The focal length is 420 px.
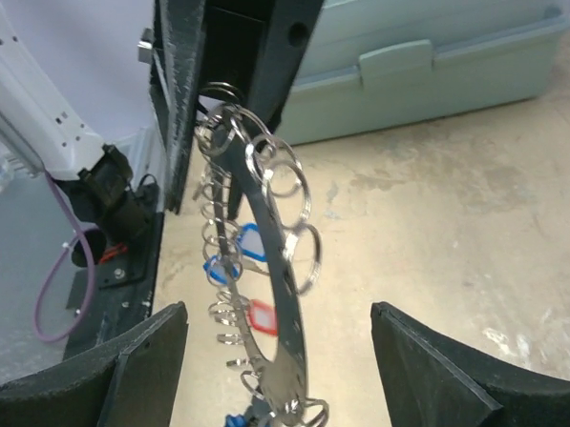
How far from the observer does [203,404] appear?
421 mm

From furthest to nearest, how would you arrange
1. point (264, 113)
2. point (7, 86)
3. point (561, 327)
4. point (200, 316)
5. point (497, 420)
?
point (200, 316), point (7, 86), point (561, 327), point (264, 113), point (497, 420)

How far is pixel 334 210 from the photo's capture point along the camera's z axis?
1.816 feet

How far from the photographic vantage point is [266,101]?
0.17 m

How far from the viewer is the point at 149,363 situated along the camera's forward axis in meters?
0.10

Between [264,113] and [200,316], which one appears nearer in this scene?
[264,113]

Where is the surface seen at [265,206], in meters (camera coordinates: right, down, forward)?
(-0.006, -0.002, 0.133)

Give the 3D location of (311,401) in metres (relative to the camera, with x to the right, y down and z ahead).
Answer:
(0.024, 0.169, 0.366)

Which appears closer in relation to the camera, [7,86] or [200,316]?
[7,86]

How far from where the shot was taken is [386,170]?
57.7 centimetres

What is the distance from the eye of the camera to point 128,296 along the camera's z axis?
548 mm

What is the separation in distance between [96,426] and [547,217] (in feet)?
1.65

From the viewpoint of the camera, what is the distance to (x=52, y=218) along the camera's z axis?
0.72 metres

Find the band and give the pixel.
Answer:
(285,305)

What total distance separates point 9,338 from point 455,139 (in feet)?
2.20

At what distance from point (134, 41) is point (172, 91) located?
656 mm

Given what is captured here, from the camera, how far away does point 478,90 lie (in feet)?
1.87

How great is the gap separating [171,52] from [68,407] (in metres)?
0.13
